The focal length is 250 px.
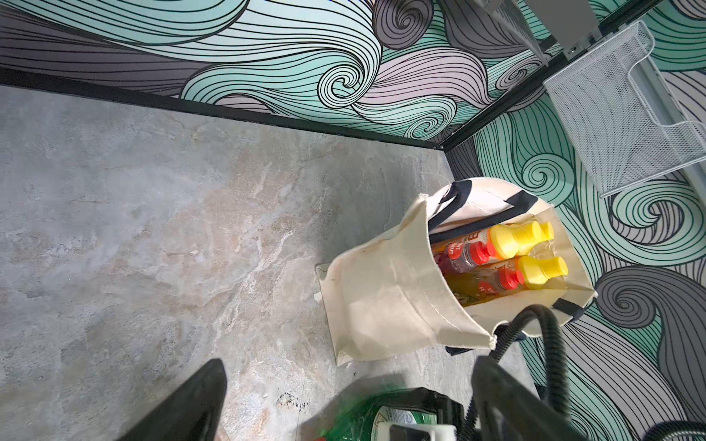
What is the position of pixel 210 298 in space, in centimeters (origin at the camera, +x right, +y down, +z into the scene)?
(-18.1, 9.0, 32.4)

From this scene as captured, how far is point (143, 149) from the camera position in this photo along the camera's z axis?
1.112 ft

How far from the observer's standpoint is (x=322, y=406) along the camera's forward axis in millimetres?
355

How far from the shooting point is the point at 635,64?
1.564ft

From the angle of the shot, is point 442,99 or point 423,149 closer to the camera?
point 442,99

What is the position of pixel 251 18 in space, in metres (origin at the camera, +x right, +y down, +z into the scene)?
(-0.133, -0.266, 0.339)

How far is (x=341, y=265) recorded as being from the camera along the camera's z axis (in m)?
0.37

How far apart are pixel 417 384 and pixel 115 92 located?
651 mm

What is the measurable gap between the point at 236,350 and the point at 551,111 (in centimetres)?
85.2

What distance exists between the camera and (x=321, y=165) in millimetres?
502

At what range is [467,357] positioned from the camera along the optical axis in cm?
55.0

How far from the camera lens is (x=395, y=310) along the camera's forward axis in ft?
0.94

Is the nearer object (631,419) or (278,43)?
(278,43)

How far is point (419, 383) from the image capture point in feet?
1.50

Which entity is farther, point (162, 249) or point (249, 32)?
point (249, 32)

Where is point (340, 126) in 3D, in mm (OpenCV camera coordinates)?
(-18, -222, 596)

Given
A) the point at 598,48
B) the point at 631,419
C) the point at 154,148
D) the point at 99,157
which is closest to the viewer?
the point at 99,157

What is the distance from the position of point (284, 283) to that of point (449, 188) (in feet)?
0.88

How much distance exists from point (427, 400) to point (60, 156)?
0.52m

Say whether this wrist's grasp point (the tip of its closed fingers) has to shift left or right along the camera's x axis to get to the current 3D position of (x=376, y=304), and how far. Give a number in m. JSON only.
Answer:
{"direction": "right", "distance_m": 0.035}

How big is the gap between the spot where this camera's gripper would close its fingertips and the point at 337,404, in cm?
33.7

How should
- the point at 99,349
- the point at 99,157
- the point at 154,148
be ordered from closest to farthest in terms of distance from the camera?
the point at 99,349 → the point at 99,157 → the point at 154,148

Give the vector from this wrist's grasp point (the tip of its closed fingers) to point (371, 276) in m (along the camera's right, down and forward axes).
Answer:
(0.029, 0.010, 0.214)

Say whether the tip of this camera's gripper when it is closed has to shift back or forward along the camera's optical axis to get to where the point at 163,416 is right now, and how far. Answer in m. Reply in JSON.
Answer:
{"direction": "back", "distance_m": 0.029}

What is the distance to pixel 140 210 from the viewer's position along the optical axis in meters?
0.32

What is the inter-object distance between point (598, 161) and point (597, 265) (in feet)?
0.80

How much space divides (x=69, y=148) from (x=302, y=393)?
1.355 feet
